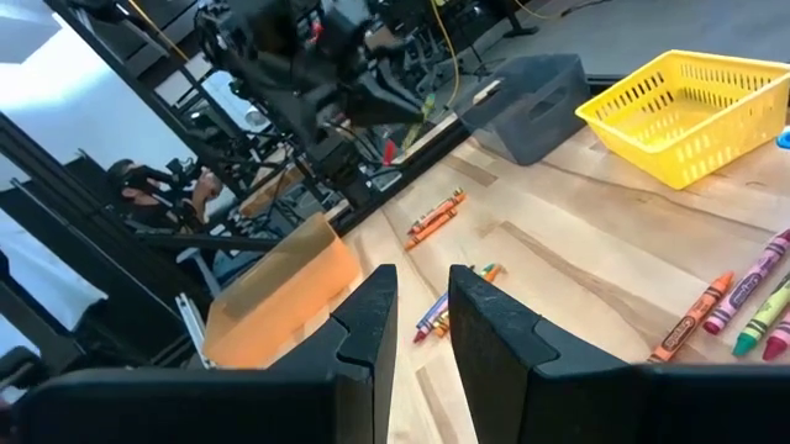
- Wrist image vertical direction from the gripper's centerline for the crayon located at (722, 313): Down
- planar fingertip move to the yellow bin located at (693, 111): 29.1 centimeters to the right, then 1.9 centimeters up
- end effector aim correction toward the dark grey plastic bin located at (520, 119): 14.3 centimeters to the right, then 0.0 centimeters up
- gripper lateral delta to the crayon located at (722, 313): 19.2 centimeters to the right
- jaw tips to the yellow bin located at (693, 111) forward along the gripper's axis: 32.3 centimeters
